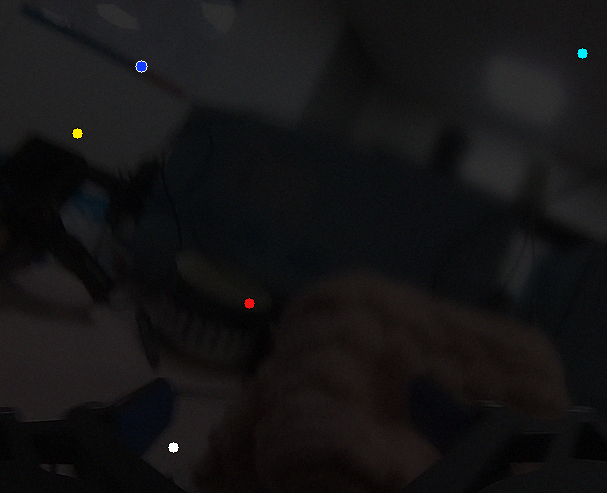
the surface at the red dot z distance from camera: 41 cm
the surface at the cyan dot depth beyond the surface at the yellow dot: 26 cm
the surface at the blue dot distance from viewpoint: 187 cm
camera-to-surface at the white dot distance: 25 cm
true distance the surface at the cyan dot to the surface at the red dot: 273 cm
